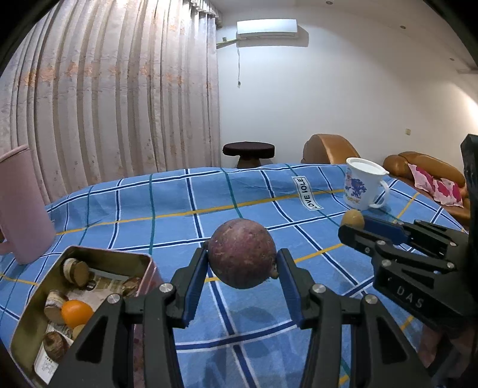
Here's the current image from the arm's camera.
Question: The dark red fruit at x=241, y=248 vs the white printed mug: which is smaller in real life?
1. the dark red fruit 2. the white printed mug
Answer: 1. the dark red fruit

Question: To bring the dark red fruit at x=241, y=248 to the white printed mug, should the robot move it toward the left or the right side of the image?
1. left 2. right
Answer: 2. right

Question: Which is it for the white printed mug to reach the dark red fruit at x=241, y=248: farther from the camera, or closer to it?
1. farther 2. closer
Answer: 2. closer

